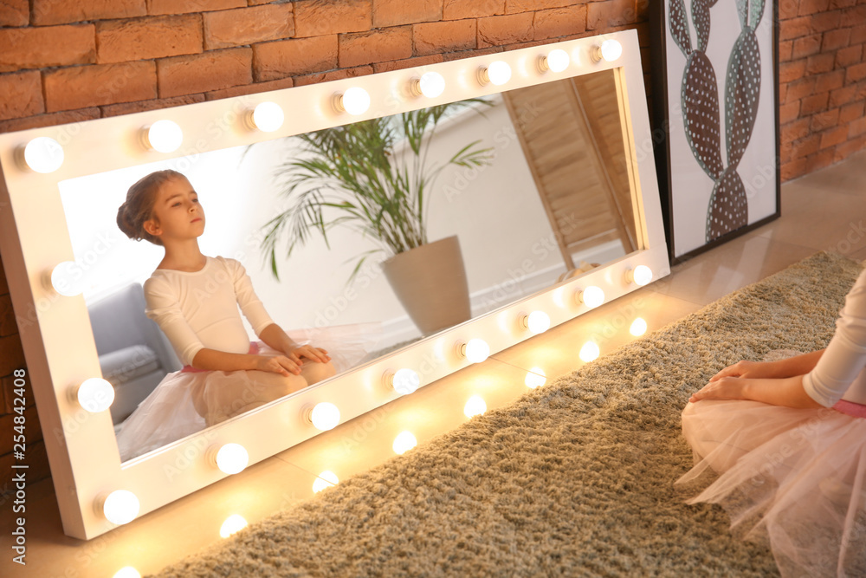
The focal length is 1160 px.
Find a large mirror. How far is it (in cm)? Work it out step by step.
Location: (340, 282)
Endpoints: (85, 300), (626, 157)
Span in pixels = sqrt((626 - 85)^2 + (300 - 157)^2) = 560 px
Physical span: about 140.0 cm
Distance = focal length * physical span / span in pixels = 1160 * 140.0 / 560 = 290.0 cm
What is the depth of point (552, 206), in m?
3.26
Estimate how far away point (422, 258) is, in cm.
297.7
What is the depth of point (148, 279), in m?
2.52
